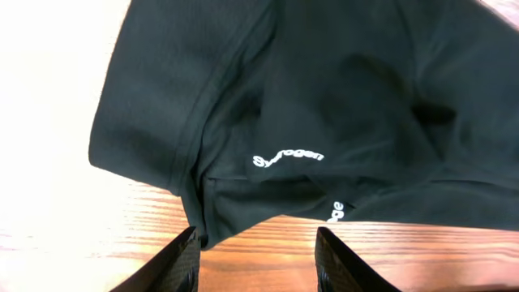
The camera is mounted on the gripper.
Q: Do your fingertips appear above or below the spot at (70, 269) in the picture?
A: Above.
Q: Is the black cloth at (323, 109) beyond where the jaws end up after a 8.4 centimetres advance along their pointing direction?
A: Yes.
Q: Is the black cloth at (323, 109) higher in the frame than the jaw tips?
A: Yes.
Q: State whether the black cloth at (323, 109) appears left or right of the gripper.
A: right
